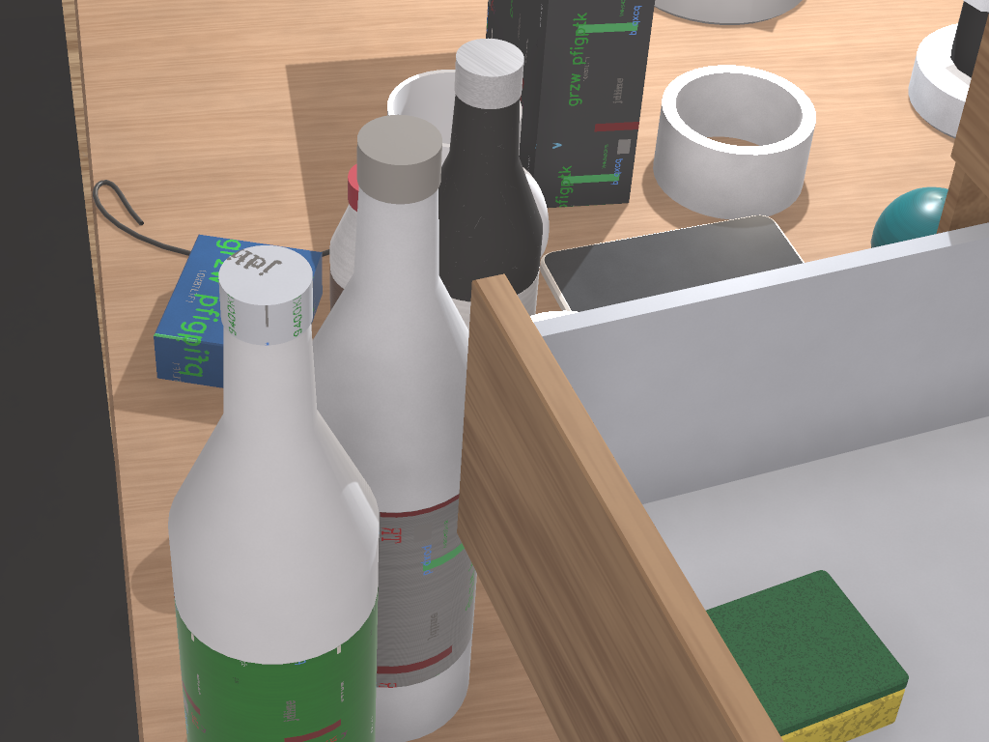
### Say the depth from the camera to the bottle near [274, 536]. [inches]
25.8

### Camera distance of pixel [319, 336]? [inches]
28.9

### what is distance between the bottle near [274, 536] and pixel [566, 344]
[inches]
4.8

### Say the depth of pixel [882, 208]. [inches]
45.5

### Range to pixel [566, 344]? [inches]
26.7

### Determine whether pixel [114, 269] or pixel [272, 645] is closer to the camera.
pixel [272, 645]

